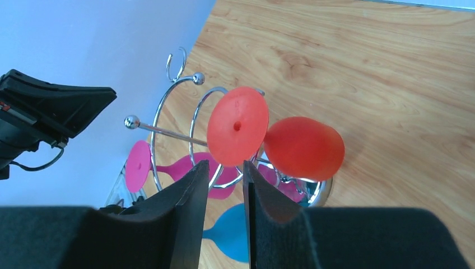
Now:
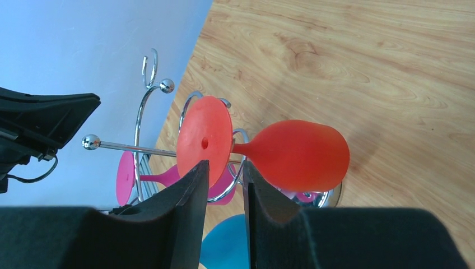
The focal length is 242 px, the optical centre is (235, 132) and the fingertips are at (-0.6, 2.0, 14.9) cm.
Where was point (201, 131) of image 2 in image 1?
[234, 116]
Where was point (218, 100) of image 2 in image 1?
[252, 90]
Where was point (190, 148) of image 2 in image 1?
[221, 131]
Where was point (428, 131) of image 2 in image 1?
[404, 133]
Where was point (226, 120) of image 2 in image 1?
[263, 106]
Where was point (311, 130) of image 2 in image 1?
[315, 125]
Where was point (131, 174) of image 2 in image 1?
[144, 162]
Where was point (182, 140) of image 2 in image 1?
[213, 125]
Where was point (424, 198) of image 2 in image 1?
[402, 187]
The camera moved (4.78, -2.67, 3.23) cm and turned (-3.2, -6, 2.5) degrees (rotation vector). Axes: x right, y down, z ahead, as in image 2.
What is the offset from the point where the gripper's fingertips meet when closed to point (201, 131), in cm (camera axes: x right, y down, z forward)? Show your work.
In image 1: (234, 116)
Lens distortion: small
Corrected for the turn = (234, 116) rotated by (3.2, 6, -2.5) degrees = (258, 102)
Shift in x = 258 - 201 = 57 px
Pixels from centre = 258 - 235 = 23 px
Depth = (focal length × move right - pixels from centre × move ahead) / shift = (242 × 4.78 - 23 × 3.23) / 57 = (1156.76 - 74.29) / 57 = 1082.47 / 57 = 19.0 cm
Right of the camera = (x - centre x) × depth / focal length = (201 - 235) × 19.0 / 242 = -2.7 cm
Down from the camera = (y - centre y) × depth / focal length = (131 - 132) × 19.0 / 242 = -0.1 cm
Offset = (right, down, depth) - fingertips = (-2.7, -0.1, 19.0) - (-0.6, 2.0, 14.9) = (-2.1, -2.1, 4.1) cm
Between the fingers? no
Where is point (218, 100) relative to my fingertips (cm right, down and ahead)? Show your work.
In image 1: (252, 90)
Lens distortion: small
Corrected for the turn = (252, 90) rotated by (3.2, 6, -2.5) degrees = (276, 74)
Shift in x = 276 - 218 = 58 px
Pixels from centre = 276 - 235 = 41 px
Depth = (focal length × move right - pixels from centre × move ahead) / shift = (242 × 4.78 - 41 × 3.23) / 58 = (1156.76 - 132.43) / 58 = 1024.33 / 58 = 17.7 cm
Right of the camera = (x - centre x) × depth / focal length = (218 - 235) × 17.7 / 242 = -1.2 cm
Down from the camera = (y - centre y) × depth / focal length = (100 - 132) × 17.7 / 242 = -2.3 cm
Offset = (right, down, depth) - fingertips = (-1.2, -2.3, 17.7) - (-0.6, 2.0, 14.9) = (-0.6, -4.3, 2.8) cm
Between the fingers? no
